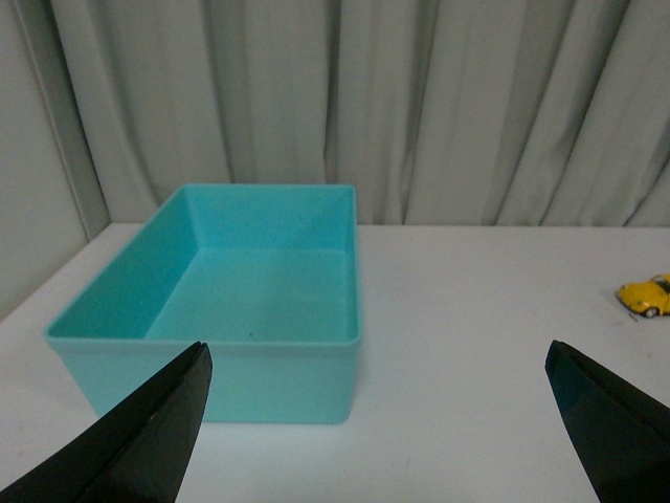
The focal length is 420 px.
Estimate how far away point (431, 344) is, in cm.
46.8
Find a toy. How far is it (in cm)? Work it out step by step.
Location: (649, 296)
Endpoints: (642, 281), (646, 316)
Span in pixels = √((646 - 642)² + (316 - 281)²) = 35 px
True span ≈ 4.5 cm
Depth = focal length × true span / span in pixels = 420 × 4.5 / 35 = 54.0 cm
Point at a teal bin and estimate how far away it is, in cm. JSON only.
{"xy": [225, 300], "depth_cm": 52.3}
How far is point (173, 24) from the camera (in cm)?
51.7
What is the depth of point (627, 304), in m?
0.521
